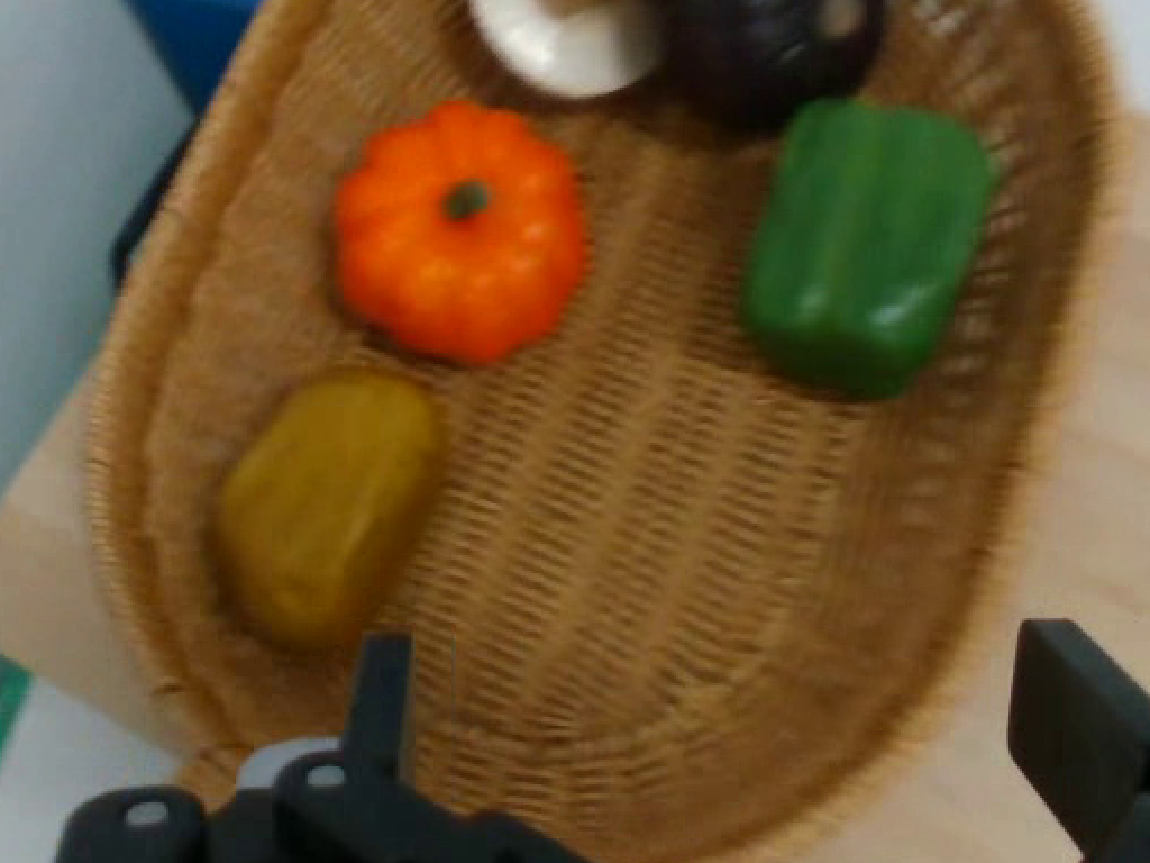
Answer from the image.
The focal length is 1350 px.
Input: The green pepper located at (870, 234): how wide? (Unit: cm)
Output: 5.9 cm
